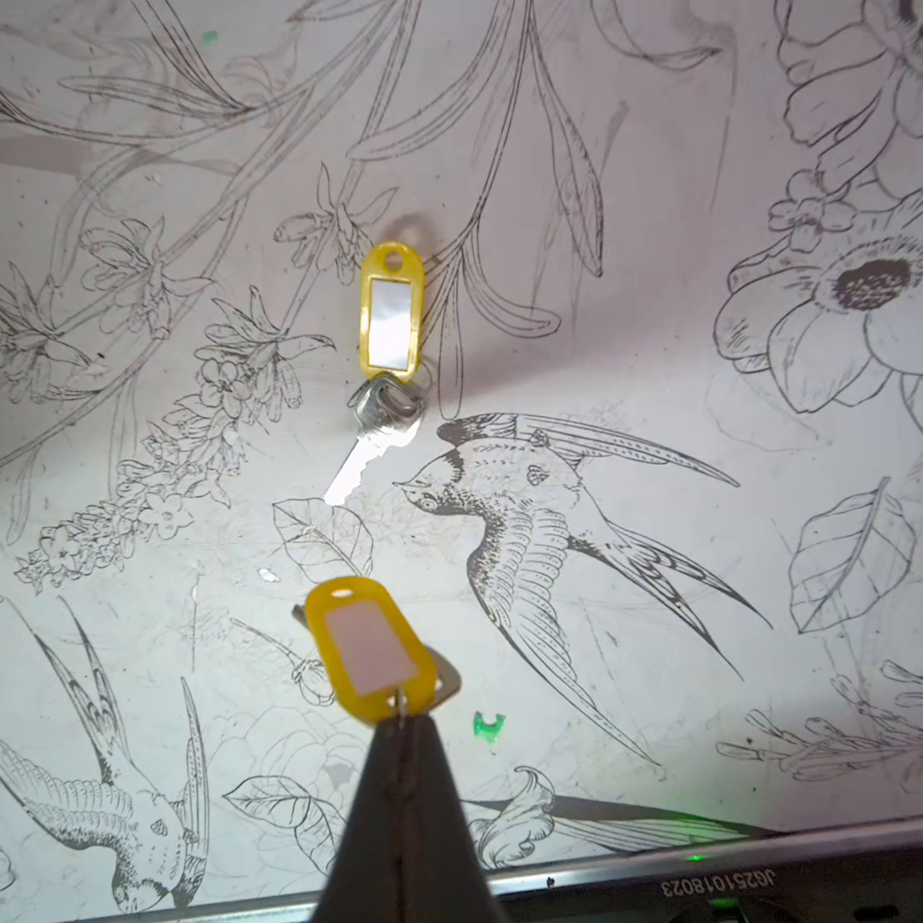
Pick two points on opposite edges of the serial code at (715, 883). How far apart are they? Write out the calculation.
Real span ≈ 4.6 cm
Endpoints: (662, 890), (775, 877)
Span in pixels = √((775 − 662)² + (890 − 877)²) = 114 px
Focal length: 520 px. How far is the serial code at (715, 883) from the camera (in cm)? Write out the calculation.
Distance = focal length × real span ÷ span in pixels = 520 × 4.6 ÷ 114 = 21.0 cm
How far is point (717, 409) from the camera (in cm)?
18.5
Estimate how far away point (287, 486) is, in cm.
20.7
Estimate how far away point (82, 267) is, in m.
0.199
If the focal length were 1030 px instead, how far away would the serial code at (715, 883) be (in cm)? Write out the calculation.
Distance = focal length × real span ÷ span in pixels = 1030 × 4.6 ÷ 114 = 41.6 cm
